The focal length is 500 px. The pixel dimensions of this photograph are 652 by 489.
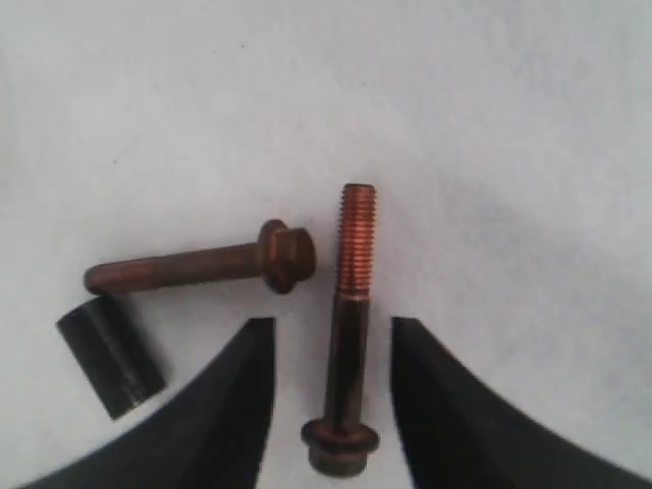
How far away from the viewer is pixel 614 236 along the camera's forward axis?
0.384 feet

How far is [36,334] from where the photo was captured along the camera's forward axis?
0.160 metres

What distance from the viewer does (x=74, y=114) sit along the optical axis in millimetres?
152

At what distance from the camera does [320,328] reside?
5.34 inches

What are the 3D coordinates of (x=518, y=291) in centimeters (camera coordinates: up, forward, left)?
(-1.7, 12.3, -4.6)

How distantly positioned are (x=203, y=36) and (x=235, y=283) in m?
0.069

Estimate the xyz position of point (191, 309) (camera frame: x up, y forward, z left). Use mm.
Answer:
(-25, 145, 39)

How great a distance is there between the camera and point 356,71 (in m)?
0.130

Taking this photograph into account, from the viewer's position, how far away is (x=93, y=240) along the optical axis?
0.501ft

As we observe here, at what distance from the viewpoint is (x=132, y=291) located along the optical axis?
0.471 feet

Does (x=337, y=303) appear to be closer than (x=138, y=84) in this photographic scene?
Yes

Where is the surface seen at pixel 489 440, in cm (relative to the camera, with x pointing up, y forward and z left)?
(-3.0, 7.0, -2.2)

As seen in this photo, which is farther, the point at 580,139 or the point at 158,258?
the point at 158,258

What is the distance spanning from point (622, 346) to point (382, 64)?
0.088 meters

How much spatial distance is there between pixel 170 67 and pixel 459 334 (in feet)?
0.351

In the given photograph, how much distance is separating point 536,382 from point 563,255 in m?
0.032

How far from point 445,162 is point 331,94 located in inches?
1.36

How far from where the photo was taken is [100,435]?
0.510ft

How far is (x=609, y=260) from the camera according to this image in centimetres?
11.7

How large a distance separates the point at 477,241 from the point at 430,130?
0.030m

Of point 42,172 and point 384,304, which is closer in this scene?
point 384,304
